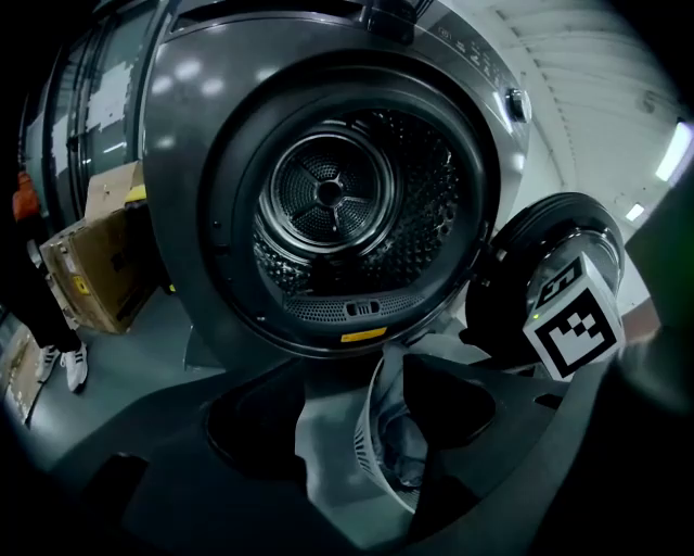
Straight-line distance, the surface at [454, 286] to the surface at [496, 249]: 4.7 in.
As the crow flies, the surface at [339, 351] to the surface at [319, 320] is 3.5 in.
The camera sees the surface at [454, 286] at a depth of 13.2 in.
